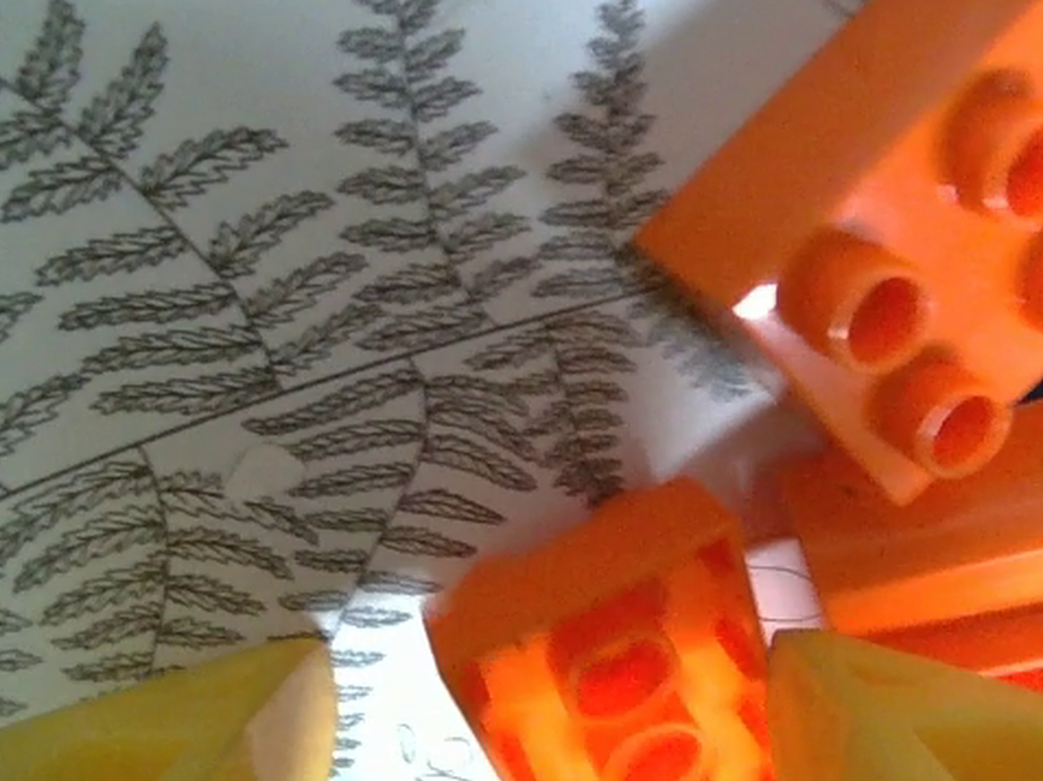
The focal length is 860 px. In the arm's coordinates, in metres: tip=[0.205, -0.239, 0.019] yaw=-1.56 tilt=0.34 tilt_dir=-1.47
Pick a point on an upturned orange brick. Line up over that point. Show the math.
Upturned orange brick: pixel (622, 674)
Where the gripper would land: (546, 669)
Error right in the image ≈ 0.005 m
Error up in the image ≈ 0.005 m
Image right, in the arm's axes = (cos(yaw), sin(yaw)) = (cos(-1.56), sin(-1.56)) = (0.011, -1.000)
Image up, in the arm's axes = (-sin(yaw), cos(yaw)) = (1.000, 0.011)
Move = error right × image right + error up × image up = 0.005 × (0.011, -1.000) + 0.005 × (1.000, 0.011) = (0.005, -0.005) m
Goal = tip + move = (0.205, -0.239) + (0.005, -0.005) = (0.210, -0.244) m
Length of the move = √(0.005² + (-0.005)²) = 0.007 m
Already lined up (within 0.02 m)? 0.007 < 0.02, so yes
